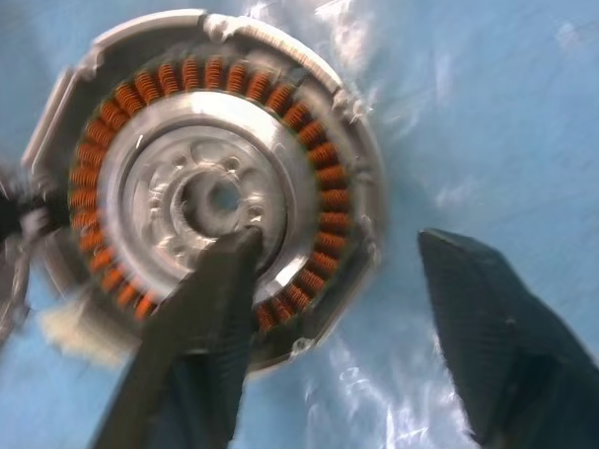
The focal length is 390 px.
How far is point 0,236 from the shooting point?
0.11 metres

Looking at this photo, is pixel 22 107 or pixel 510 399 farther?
pixel 22 107

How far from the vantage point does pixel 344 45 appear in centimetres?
12.2

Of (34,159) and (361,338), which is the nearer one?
(34,159)

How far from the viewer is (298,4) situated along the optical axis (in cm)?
12.2

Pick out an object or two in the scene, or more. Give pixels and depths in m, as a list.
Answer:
- round grey metal lid (1, 265): 0.108 m
- copper-wound grey motor housing (213, 182): 0.109 m

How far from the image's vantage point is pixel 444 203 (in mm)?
127

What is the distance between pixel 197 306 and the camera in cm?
6.8

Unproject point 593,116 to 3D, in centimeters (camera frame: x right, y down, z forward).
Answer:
(8.9, -3.3, 11.7)

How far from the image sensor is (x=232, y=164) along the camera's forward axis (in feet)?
0.34

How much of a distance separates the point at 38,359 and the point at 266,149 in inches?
5.65

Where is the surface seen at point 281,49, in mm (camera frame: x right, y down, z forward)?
(-4, -43, 95)

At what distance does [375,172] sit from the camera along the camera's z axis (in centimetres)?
10.1

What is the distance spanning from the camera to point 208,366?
6.1 cm

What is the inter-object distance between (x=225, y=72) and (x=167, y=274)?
0.06 meters

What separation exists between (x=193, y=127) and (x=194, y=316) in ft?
0.18

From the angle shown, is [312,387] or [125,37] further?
[312,387]

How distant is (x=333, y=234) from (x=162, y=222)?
0.05m
